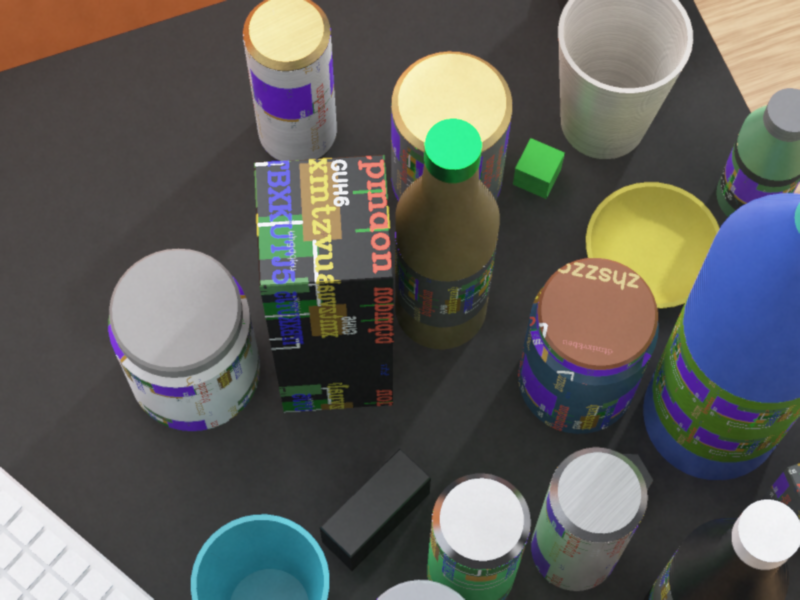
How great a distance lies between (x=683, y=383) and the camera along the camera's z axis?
0.932m

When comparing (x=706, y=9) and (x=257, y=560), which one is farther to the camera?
(x=706, y=9)

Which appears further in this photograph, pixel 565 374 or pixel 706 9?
pixel 706 9

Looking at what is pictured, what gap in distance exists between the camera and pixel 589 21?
41.83 inches

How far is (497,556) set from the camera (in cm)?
87.7

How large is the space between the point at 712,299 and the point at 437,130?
16.7 cm

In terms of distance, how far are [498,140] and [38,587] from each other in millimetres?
386

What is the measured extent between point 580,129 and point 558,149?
0.038 metres

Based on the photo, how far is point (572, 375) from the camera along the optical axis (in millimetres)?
948

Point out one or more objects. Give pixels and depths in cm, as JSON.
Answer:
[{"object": "cup", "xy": [618, 60], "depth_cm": 110.5}]

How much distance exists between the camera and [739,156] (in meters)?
1.037

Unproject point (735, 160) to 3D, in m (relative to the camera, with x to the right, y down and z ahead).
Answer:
(0.213, -0.089, 1.047)

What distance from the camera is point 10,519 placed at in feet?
3.297

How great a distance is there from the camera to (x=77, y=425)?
1043 mm

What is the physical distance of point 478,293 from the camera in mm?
995

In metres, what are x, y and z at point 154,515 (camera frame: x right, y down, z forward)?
(-0.152, 0.134, 1.021)

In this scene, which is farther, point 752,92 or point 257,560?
point 752,92

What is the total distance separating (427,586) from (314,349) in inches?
6.03
